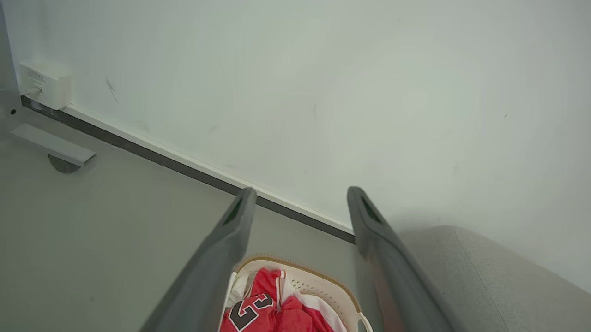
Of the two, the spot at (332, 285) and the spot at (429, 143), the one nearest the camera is the spot at (332, 285).
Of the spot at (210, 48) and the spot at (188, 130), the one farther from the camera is the spot at (188, 130).
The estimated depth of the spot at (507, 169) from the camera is 62.7 cm.
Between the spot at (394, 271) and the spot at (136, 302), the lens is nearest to the spot at (394, 271).
